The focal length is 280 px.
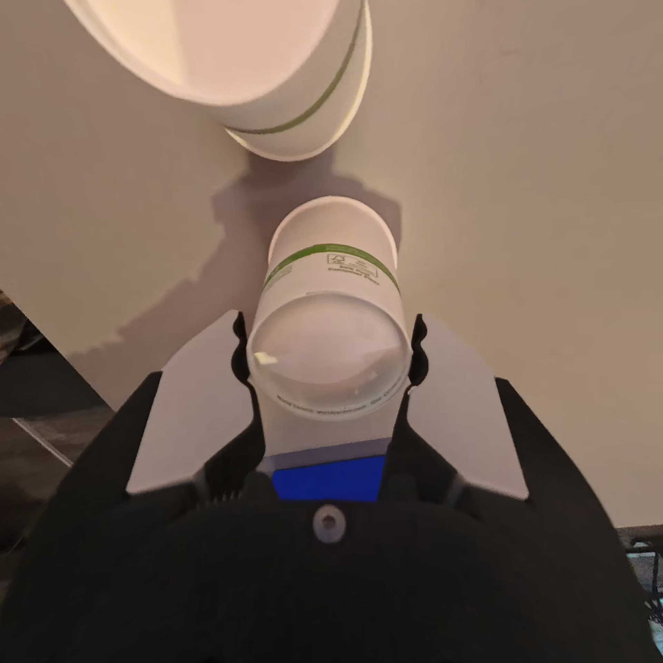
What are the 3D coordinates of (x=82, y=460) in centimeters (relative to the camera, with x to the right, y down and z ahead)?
(-5.6, 2.9, 6.2)

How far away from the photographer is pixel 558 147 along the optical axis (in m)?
0.16

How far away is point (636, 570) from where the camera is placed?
2.29 metres

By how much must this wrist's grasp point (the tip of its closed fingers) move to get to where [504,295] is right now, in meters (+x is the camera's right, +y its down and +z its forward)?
(0.130, -0.018, 0.066)

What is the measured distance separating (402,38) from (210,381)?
181 millimetres

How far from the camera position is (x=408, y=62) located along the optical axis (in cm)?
14.0

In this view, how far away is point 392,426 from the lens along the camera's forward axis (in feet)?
0.96

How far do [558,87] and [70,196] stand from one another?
11.33 inches

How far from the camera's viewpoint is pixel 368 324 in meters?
0.10

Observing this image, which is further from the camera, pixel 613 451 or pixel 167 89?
pixel 613 451

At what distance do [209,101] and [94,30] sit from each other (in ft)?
0.08

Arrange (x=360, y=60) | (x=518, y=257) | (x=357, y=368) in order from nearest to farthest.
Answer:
1. (x=357, y=368)
2. (x=360, y=60)
3. (x=518, y=257)

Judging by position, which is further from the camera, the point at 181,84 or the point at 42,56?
the point at 42,56

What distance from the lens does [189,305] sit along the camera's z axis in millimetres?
217

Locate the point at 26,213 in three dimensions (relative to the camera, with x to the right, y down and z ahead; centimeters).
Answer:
(-19.9, -7.7, 18.1)

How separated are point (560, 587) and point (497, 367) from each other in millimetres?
230

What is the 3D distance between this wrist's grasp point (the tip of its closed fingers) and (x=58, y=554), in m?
0.12

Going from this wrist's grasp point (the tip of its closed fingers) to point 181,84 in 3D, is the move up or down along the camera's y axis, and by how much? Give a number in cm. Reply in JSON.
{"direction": "up", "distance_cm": 4.6}

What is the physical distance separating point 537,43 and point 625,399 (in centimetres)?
30.3

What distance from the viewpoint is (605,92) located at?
0.15m

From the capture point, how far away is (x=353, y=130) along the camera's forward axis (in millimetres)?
156

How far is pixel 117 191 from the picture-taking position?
174mm

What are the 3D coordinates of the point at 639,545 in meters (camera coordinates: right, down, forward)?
(2.260, 1.573, 2.045)

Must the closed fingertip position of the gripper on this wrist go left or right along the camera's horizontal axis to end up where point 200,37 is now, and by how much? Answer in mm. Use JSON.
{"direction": "left", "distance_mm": 28}

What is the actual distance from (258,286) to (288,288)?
118 millimetres

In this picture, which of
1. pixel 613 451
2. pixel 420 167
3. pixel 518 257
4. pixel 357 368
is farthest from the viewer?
pixel 613 451

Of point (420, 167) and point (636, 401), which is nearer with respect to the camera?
point (420, 167)
